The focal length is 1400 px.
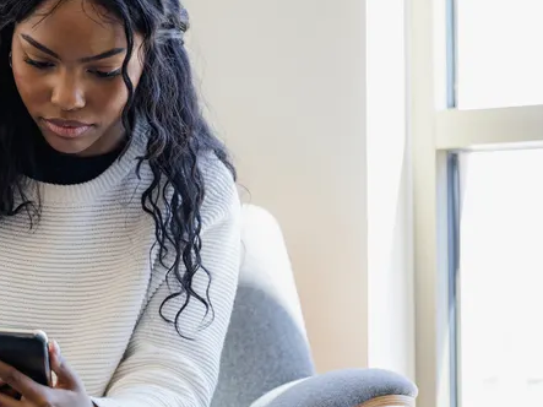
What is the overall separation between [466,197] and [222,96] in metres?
0.43

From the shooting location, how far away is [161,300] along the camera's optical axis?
1670mm

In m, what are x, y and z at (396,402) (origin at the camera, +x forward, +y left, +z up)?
(1.65, -0.14, -0.23)

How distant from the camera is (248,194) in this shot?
2.21 m

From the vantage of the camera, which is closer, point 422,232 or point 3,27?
point 3,27

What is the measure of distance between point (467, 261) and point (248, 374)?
549mm

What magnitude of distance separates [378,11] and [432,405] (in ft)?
2.07

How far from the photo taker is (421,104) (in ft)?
7.55

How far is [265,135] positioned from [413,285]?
0.34 metres

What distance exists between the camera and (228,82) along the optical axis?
2.27m

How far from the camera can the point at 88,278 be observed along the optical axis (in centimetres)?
165

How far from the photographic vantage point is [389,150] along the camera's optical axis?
222cm

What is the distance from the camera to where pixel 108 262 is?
5.44 feet

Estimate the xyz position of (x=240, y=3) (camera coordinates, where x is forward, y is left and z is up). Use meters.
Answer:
(2.26, 0.05, 0.32)

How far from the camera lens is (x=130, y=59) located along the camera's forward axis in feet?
5.30

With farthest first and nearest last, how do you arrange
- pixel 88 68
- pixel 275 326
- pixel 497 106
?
pixel 497 106, pixel 275 326, pixel 88 68

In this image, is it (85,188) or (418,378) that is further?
(418,378)

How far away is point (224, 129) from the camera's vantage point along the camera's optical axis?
7.44ft

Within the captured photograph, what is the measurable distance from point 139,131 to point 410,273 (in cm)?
71

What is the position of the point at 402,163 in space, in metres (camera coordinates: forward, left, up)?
(2.27, -0.21, 0.06)

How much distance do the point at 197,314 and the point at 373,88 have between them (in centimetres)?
64

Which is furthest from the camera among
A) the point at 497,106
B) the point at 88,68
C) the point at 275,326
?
the point at 497,106

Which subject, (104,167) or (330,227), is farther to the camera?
(330,227)
